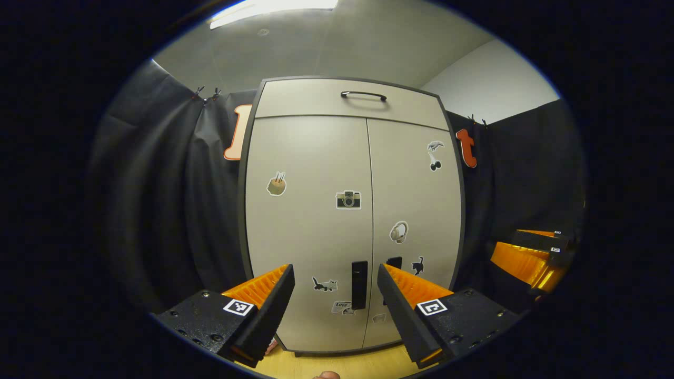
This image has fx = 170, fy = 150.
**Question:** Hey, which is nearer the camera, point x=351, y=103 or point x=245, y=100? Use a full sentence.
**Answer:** Comparing point x=351, y=103 and point x=245, y=100, the smaller distance from the camera belongs to point x=351, y=103.

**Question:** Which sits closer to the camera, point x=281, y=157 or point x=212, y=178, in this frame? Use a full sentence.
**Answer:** Between point x=281, y=157 and point x=212, y=178, the one more in the foreground is point x=281, y=157.

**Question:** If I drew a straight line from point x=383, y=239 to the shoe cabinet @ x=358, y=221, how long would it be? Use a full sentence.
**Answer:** A string stretched from point x=383, y=239 to the shoe cabinet @ x=358, y=221 would measure 6.8 centimetres.

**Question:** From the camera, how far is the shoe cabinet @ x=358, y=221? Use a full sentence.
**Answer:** Along the camera's viewing axis, the shoe cabinet @ x=358, y=221 is 30.9 centimetres out.

